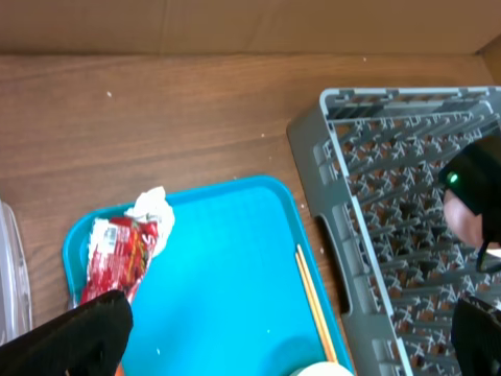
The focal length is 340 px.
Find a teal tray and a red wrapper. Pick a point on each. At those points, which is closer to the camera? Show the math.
Teal tray: pixel (224, 323), depth ~ 44.0 cm
Red wrapper: pixel (122, 241), depth ~ 39.1 cm
Compare the depths: 39.1 < 44.0
Answer: red wrapper
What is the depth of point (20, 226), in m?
0.383
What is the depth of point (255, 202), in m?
0.510
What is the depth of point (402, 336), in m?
0.527
